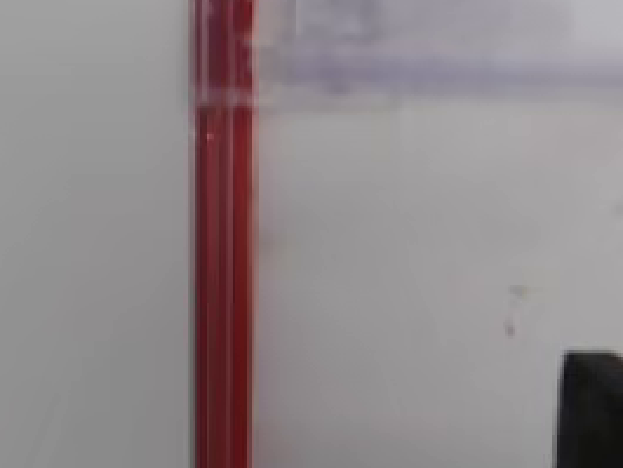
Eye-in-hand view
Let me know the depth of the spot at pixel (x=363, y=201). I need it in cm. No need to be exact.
22 cm
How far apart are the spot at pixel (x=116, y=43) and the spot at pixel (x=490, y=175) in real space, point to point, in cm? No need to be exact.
7 cm
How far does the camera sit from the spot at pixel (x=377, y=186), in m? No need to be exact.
0.22 m
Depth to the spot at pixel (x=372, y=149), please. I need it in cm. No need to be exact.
21 cm
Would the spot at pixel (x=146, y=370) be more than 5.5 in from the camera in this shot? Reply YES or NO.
YES
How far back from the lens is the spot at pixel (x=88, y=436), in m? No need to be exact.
0.23 m
